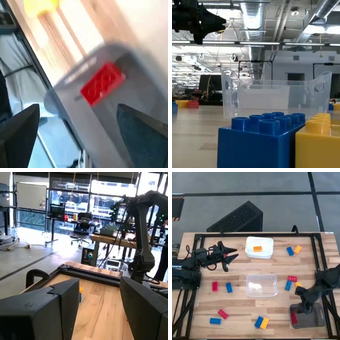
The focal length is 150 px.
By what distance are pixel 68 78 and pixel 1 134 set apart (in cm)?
22.3

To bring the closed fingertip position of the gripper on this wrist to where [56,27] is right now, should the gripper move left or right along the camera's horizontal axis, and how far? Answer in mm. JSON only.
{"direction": "left", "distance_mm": 45}

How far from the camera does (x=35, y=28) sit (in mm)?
288

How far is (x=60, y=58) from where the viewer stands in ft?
0.903

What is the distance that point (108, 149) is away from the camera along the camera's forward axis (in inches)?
10.66

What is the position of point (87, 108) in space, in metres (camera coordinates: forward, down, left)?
(0.273, 0.044, -0.005)

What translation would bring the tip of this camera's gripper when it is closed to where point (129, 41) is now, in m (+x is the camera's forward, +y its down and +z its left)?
(0.096, -0.074, -0.063)

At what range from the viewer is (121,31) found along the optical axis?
20.7cm

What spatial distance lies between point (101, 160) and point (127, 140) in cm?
22.0

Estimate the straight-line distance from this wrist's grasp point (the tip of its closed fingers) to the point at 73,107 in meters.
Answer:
0.185

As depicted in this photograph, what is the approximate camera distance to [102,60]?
23.2 centimetres

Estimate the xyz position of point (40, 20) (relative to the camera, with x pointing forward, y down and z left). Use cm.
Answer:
(27.6, -12.0, 8.3)

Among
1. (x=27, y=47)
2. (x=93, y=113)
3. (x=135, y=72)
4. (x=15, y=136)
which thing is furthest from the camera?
(x=27, y=47)

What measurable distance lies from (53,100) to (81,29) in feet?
0.517

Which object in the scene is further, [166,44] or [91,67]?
[91,67]

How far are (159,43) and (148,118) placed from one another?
0.134 meters

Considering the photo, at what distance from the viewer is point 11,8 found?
12.10 inches

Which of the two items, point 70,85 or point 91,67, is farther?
point 70,85

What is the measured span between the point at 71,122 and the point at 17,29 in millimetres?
230

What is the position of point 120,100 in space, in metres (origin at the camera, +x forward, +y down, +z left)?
(0.235, 0.025, -0.053)

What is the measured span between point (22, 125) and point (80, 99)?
0.209 meters

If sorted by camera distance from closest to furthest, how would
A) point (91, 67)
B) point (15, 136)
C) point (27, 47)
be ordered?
point (15, 136) → point (91, 67) → point (27, 47)

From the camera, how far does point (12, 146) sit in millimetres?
60

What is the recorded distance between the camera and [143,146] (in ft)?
0.260

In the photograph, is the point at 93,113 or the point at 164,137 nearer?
the point at 164,137

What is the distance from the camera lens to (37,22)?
0.925ft

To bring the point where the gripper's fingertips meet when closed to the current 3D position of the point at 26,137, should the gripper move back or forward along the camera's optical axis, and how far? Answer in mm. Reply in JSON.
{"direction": "back", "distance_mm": 33}
